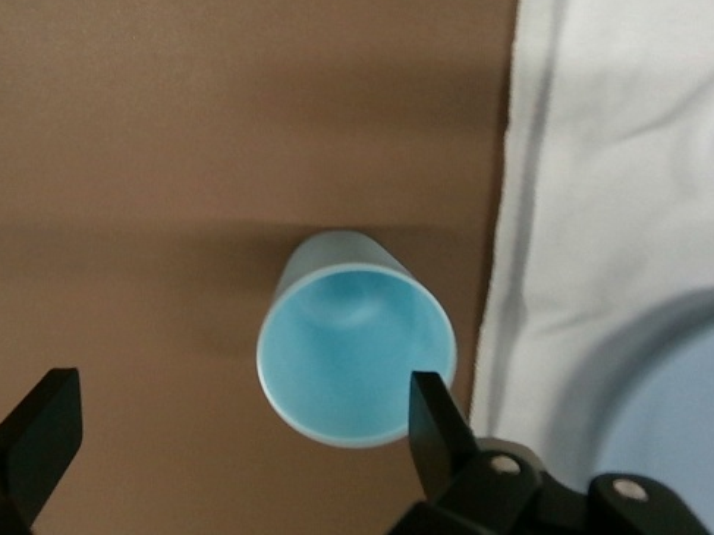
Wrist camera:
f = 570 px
the cup distance (gripper tips) (cm) = 14.0
